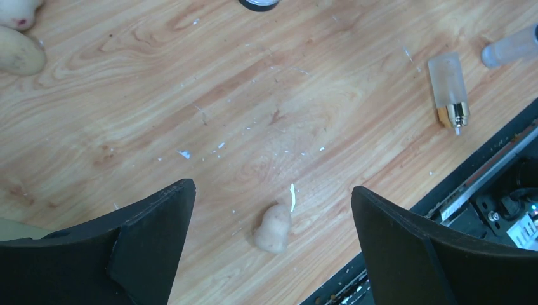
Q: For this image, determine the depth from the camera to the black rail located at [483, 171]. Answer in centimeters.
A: 40.1 centimeters
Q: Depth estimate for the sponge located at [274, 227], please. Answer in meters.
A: 0.296 meters
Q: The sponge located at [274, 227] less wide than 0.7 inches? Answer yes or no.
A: no
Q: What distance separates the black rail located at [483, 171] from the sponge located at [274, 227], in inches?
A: 13.0 inches
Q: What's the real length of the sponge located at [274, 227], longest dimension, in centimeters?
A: 5.3 centimeters
